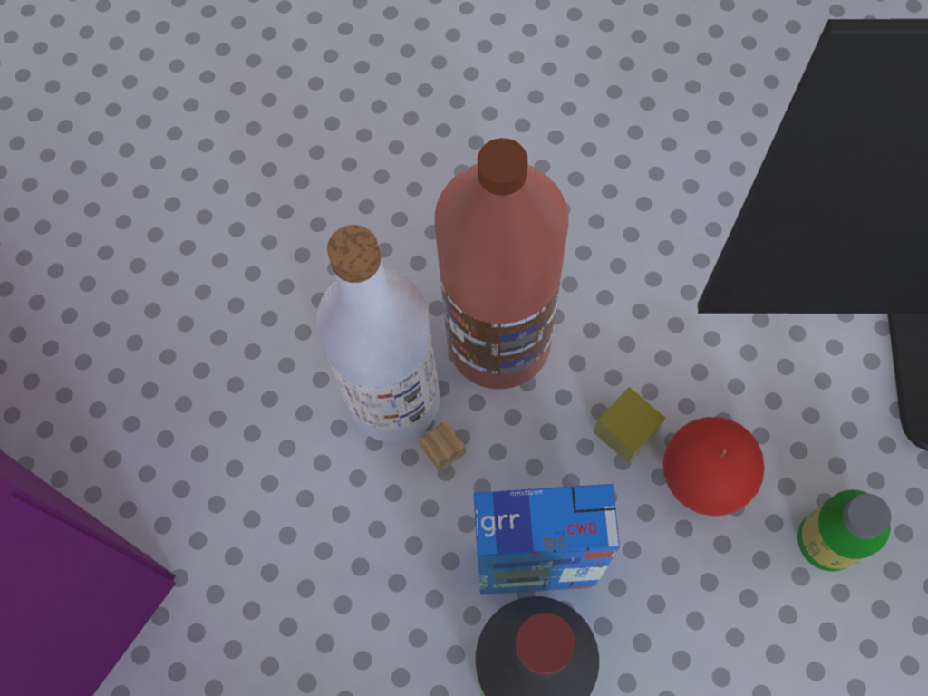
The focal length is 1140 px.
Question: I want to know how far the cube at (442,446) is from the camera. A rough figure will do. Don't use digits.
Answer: Ninety-one centimetres.

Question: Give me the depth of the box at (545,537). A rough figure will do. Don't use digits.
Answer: Seventy-two centimetres.

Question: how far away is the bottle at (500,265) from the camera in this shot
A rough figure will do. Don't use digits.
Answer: Seventy-two centimetres.

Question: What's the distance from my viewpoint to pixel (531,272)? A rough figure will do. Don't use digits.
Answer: Seventy-three centimetres.

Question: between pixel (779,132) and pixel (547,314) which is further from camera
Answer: Pixel (547,314).

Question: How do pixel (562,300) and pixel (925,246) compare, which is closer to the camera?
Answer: Pixel (925,246).

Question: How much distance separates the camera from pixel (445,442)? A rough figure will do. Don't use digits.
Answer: Ninety-one centimetres.

